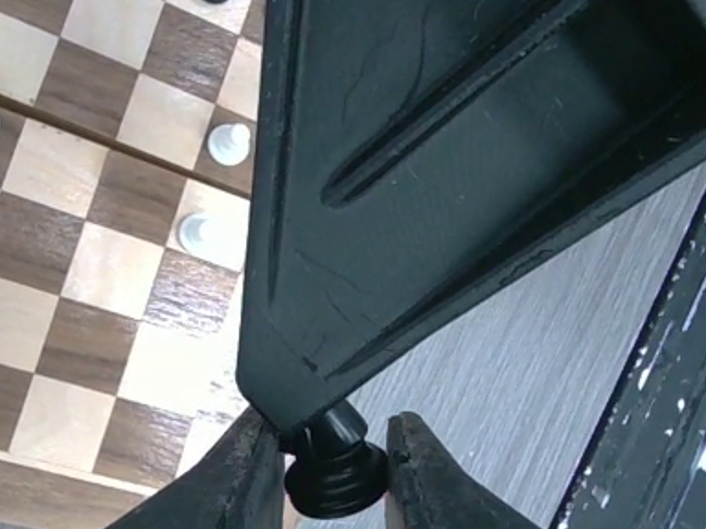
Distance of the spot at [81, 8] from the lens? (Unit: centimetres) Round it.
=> Approx. 30 cm
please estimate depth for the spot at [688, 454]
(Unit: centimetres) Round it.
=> Approx. 42 cm
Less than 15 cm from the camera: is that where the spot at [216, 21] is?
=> No
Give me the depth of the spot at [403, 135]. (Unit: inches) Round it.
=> Approx. 4 in
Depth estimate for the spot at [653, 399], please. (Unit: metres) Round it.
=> Approx. 0.41 m
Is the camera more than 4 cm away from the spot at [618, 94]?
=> Yes
